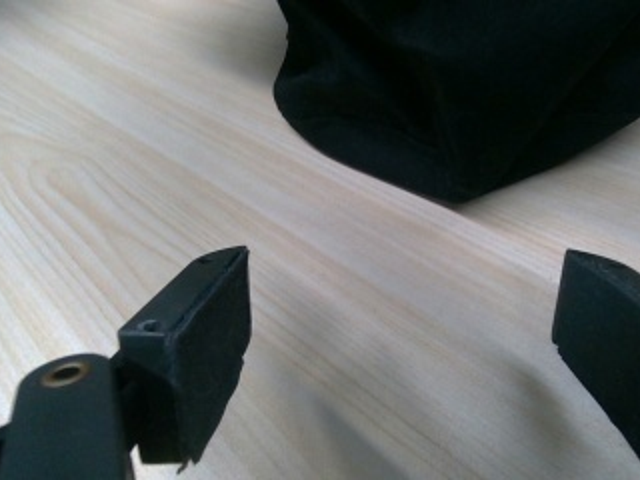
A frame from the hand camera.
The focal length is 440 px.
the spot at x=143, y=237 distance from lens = 6.5 in
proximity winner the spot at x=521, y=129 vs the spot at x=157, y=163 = The spot at x=521, y=129
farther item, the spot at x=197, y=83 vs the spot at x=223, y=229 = The spot at x=197, y=83
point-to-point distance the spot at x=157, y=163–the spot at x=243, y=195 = 1.9 in
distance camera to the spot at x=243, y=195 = 6.7 in
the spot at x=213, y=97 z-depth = 8.6 in
